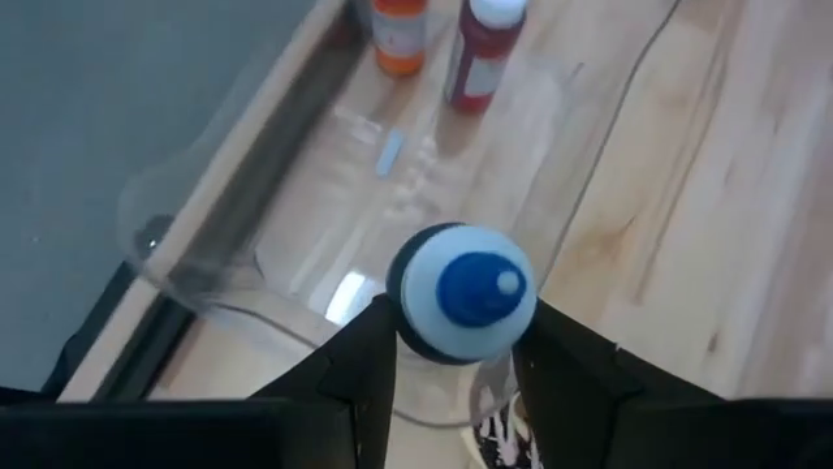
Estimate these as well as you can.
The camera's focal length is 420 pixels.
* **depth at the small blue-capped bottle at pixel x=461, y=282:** 8.0 centimetres.
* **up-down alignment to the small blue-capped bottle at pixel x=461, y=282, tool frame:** Up by 2.0 centimetres.
